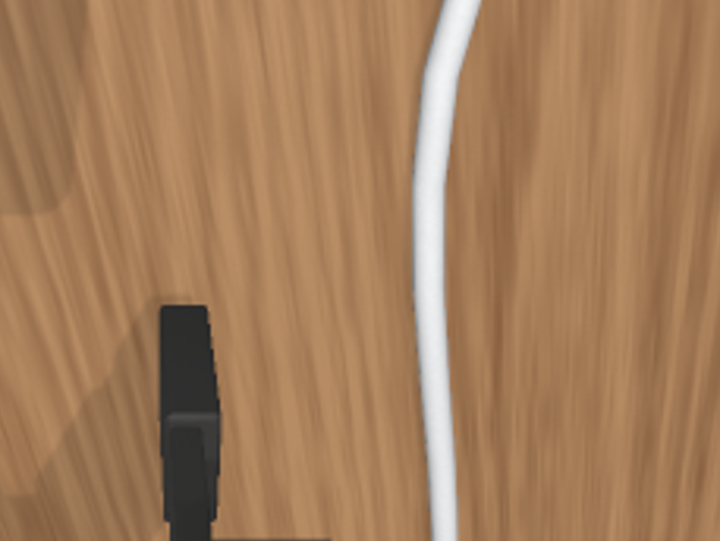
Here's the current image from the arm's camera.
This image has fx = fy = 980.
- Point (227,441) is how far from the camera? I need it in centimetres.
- ~15.7 cm
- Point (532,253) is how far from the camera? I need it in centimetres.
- ~15.2 cm
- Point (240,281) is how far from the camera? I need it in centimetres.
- ~14.2 cm
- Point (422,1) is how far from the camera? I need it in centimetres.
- ~12.7 cm
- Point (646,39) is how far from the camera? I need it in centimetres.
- ~13.8 cm
